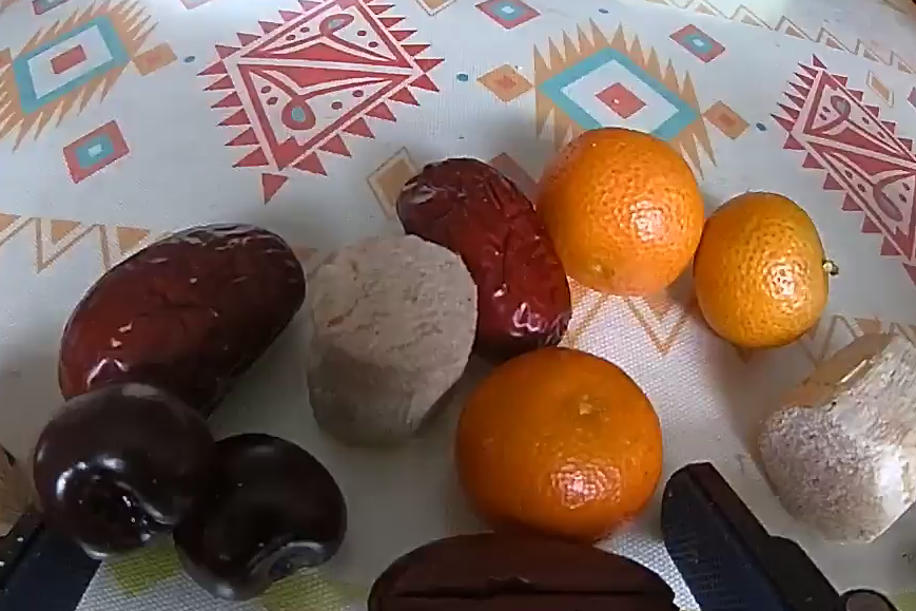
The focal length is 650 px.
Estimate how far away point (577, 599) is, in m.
0.079
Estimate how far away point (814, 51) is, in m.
0.213
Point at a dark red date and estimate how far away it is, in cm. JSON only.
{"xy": [190, 307], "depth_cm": 10.9}
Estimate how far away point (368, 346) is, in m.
0.100
